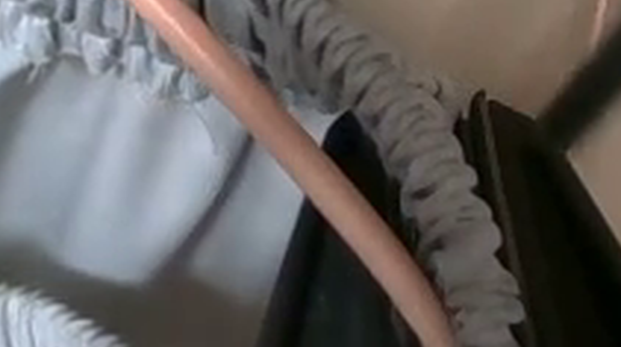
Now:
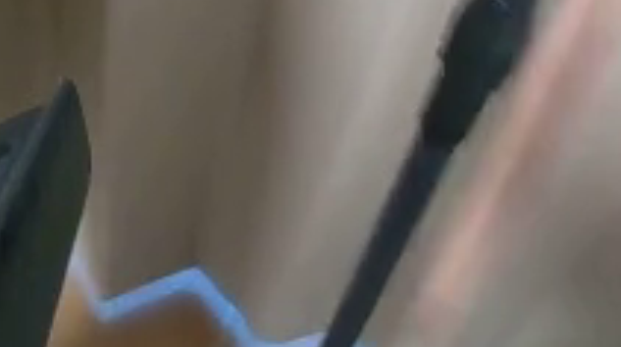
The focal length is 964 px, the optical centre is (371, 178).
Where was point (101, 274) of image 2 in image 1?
hidden
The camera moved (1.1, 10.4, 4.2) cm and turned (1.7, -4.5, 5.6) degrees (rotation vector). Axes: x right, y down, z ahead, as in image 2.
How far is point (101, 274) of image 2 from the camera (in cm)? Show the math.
Match in image 1: hidden, so can't triangulate
Estimated depth ≈ 109.5 cm
